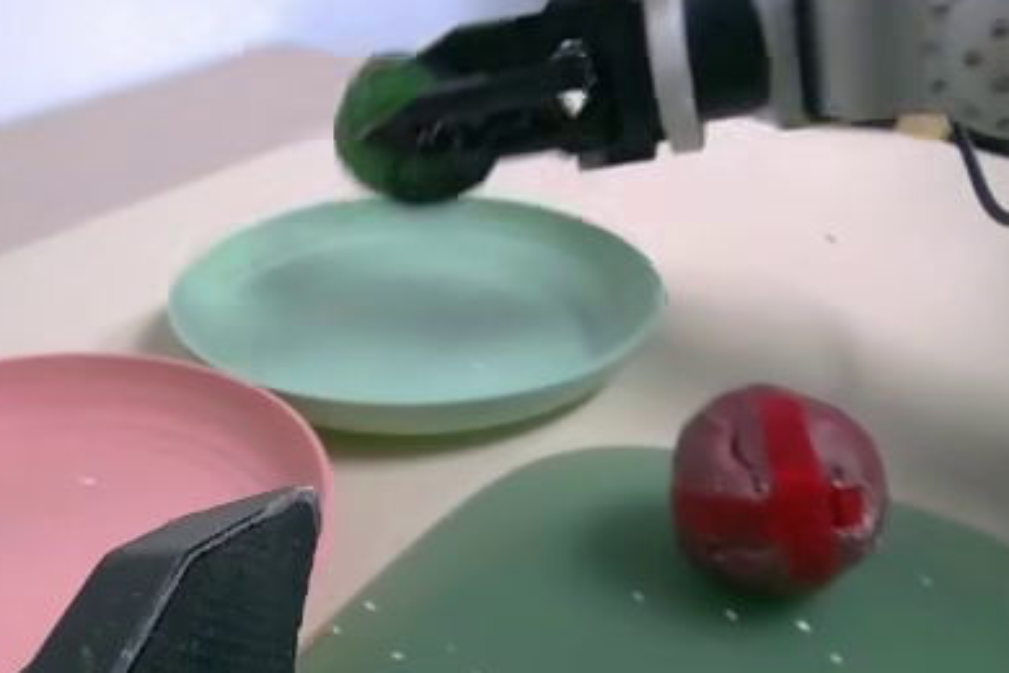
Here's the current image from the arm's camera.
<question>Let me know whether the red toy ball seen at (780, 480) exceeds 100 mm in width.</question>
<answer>no</answer>
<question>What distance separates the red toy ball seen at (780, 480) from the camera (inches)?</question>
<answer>10.1 in</answer>
